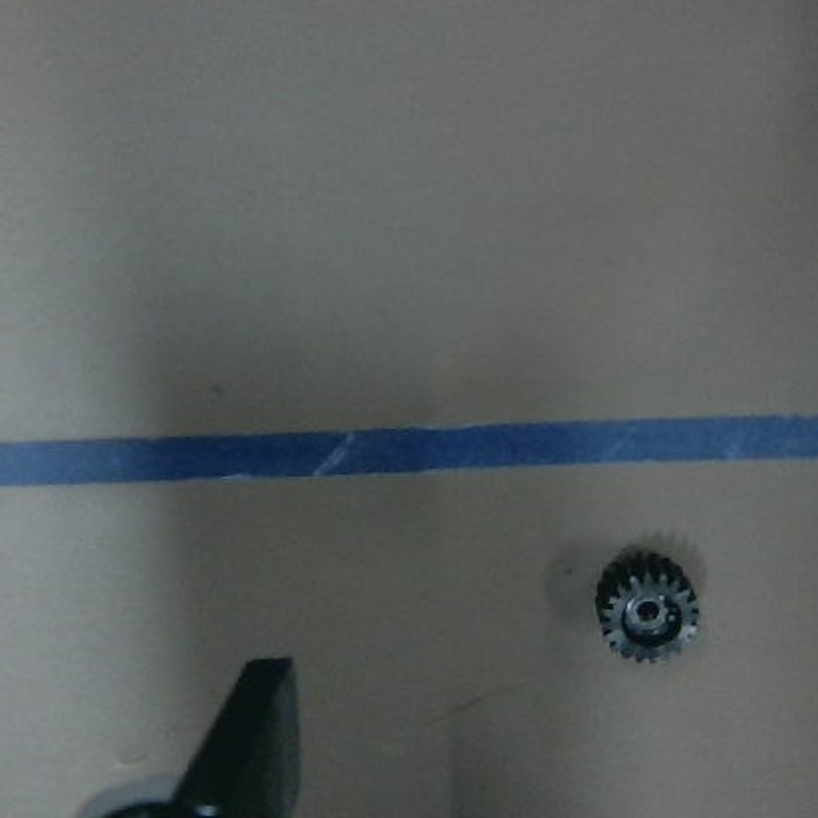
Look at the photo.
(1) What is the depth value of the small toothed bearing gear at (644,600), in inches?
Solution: I'd estimate 8.0 in.
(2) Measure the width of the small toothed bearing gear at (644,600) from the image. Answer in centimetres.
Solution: Maybe 2.2 cm.
